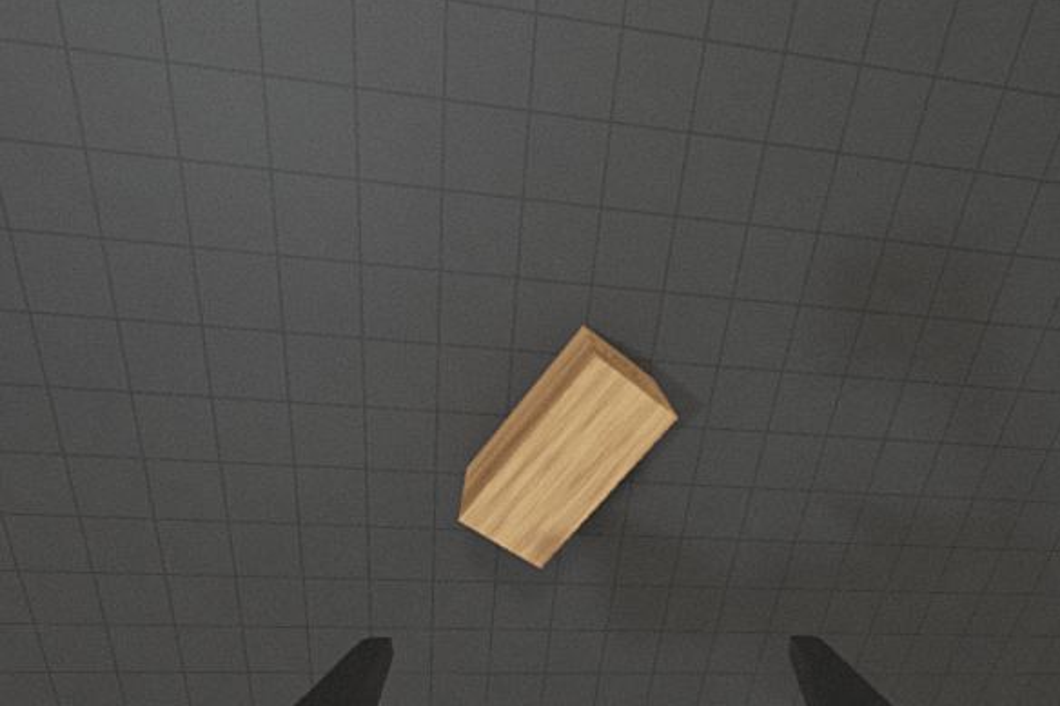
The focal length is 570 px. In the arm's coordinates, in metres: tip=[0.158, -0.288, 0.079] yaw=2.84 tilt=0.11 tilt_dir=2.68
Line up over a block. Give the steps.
Block: pixel (563, 449)
Going straight down, the gripper lands at: (563, 467)
Offset right in the picture: about 0.000 m
Offset up in the picture: about 0.006 m
Picture right, in the arm's axes = (cos(yaw), sin(yaw)) = (cos(2.84), sin(2.84)) = (-0.955, 0.297)
Picture up, in the arm's axes = (-sin(yaw), cos(yaw)) = (-0.297, -0.955)
Move = offset right * picture right + offset up * picture up = 0.000 * (-0.955, 0.297) + 0.006 * (-0.297, -0.955) = (-0.002, -0.006) m
Goal = tip + move = (0.158, -0.288) + (-0.002, -0.006) = (0.156, -0.294) m
Length of the move = sqrt((-0.002)^2 + (-0.006)^2) = 0.006 m
Lined up already (within 0.02 m)? 0.006 < 0.02, so yes
